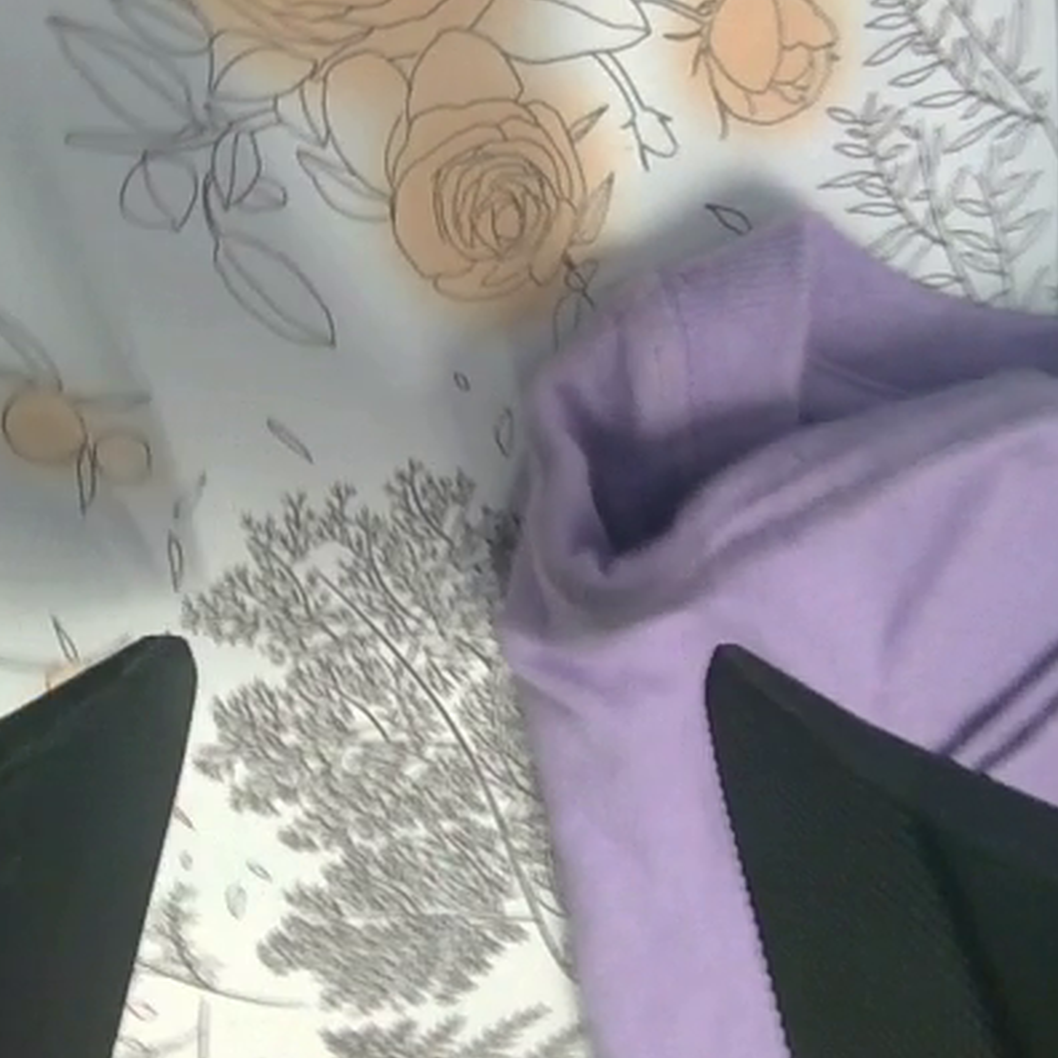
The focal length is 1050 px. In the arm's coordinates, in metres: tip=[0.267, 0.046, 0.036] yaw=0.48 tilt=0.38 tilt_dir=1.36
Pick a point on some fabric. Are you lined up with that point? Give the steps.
Fabric: pixel (1024, 543)
Spot straight below the gripper: (405, 570)
Gap right in the picture ≈ 0.103 m
Gap up in the picture ≈ -0.001 m
Picture right, in the arm's axes = (cos(yaw), sin(yaw)) = (cos(0.48), sin(0.48)) = (0.887, 0.462)
Picture up, in the arm's axes = (-sin(yaw), cos(yaw)) = (-0.462, 0.887)
Move = gap right × picture right + gap up × picture up = 0.103 × (0.887, 0.462) + (-0.001) × (-0.462, 0.887) = (0.092, 0.047) m
New position = tip + move = (0.267, 0.046) + (0.092, 0.047) = (0.359, 0.093) m
Length of the move = √(0.092² + 0.047²) = 0.103 m
Lined up (within 0.02 m)? 0.103 ≥ 0.02, so no
